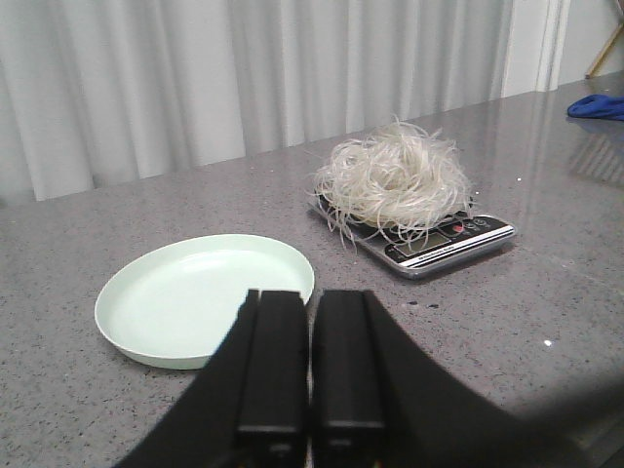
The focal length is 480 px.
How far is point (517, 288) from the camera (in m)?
0.428
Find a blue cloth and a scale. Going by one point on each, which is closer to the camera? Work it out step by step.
Blue cloth: pixel (597, 106), depth ≈ 92.1 cm
Scale: pixel (462, 238), depth ≈ 47.2 cm
Comparison: 47.2 < 92.1
Closer: scale
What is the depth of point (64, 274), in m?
0.493
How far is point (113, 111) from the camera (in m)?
0.719
